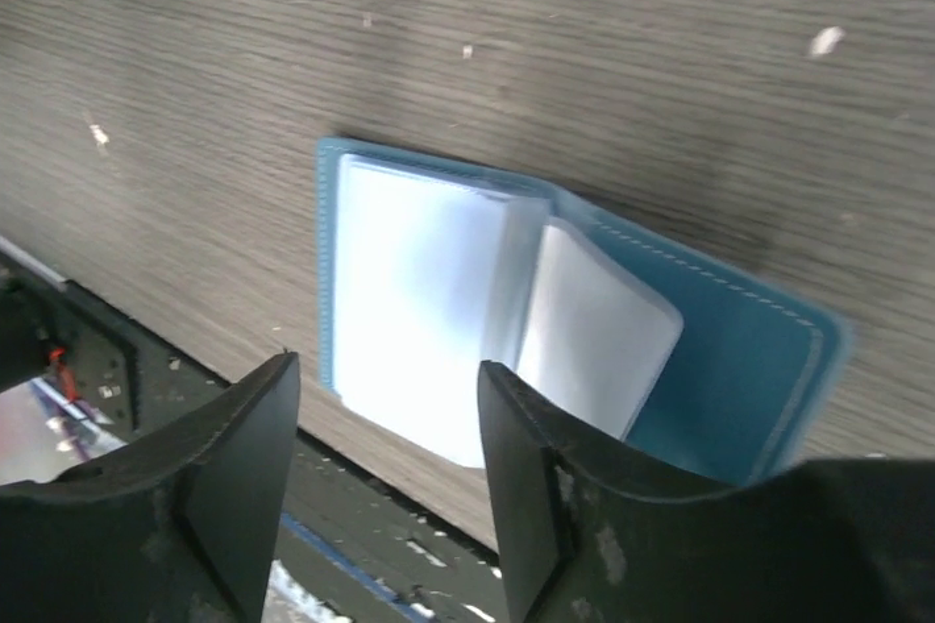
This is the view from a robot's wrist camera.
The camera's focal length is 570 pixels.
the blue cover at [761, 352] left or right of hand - right
